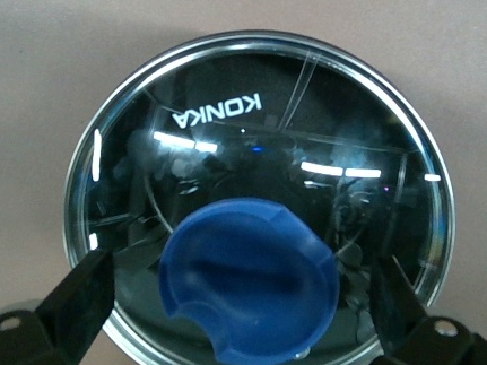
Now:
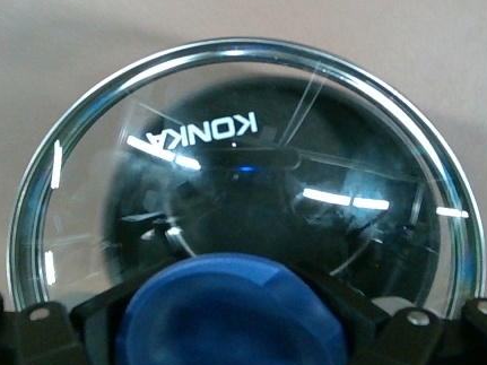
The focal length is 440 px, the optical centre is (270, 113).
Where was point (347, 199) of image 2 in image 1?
[340, 170]
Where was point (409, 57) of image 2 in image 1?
[403, 13]
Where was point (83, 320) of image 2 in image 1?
on the gripper
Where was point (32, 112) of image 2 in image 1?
[2, 103]
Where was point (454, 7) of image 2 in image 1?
out of view
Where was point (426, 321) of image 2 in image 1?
on the gripper
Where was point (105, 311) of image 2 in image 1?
on the gripper
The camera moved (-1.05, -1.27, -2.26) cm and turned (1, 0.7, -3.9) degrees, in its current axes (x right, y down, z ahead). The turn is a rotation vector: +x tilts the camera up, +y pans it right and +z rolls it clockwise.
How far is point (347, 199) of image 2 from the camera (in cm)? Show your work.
Match in image 1: (340, 170)
Lens distortion: small
Without the rotation = (340, 170) rotated by (-1, -0.7, 3.9) degrees = (330, 182)
Shift in x = 330 - 347 = -17 px
Pixels from centre = 330 - 270 = 60 px
Depth = (focal length · move right - pixels from centre · move ahead) / shift = (440 · (-1.05) - 60 · (-2.26)) / (-17) = (-462 - (-135.6)) / (-17) = -326.4 / (-17) = 19.2 cm
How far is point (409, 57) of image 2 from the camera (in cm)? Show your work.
Match in image 1: (403, 13)
Lens distortion: small
Without the rotation = (403, 13) rotated by (-1, -0.7, 3.9) degrees = (403, 30)
Shift in y = 30 - 57 = -27 px
Pixels from centre = 30 - 113 = -83 px
Depth = (focal length · move down - pixels from centre · move ahead) / shift = (440 · (-1.27) - (-83) · (-2.26)) / (-27) = (-558.8 - 187.58) / (-27) = -746.38 / (-27) = 27.6 cm
